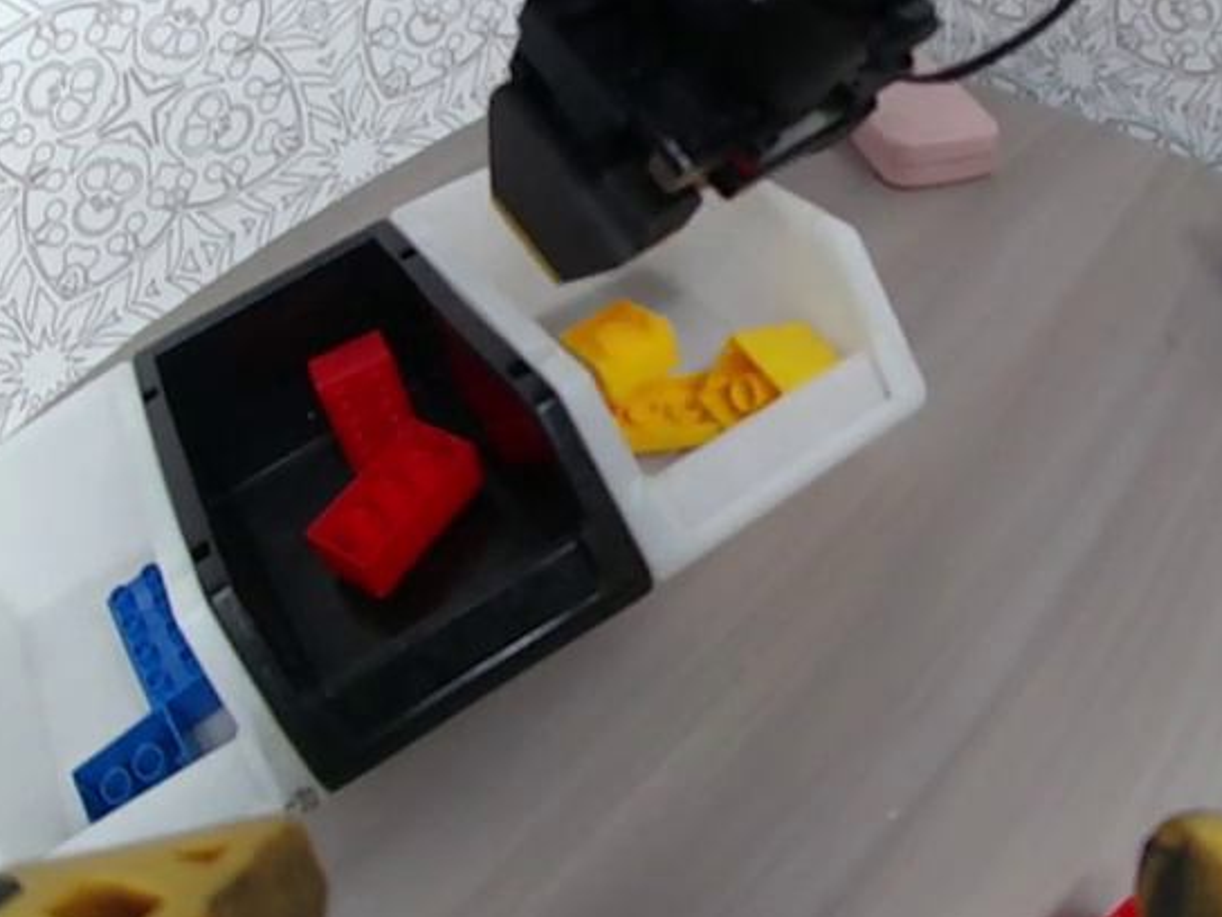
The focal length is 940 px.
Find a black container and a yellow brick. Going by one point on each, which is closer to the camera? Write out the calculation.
Black container: pixel (358, 673), depth ≈ 24.6 cm
Yellow brick: pixel (625, 342), depth ≈ 35.8 cm
Compare the depths: 24.6 < 35.8
Closer to the camera: black container
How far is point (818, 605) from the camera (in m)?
0.304
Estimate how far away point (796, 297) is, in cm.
35.2
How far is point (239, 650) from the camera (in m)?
0.230
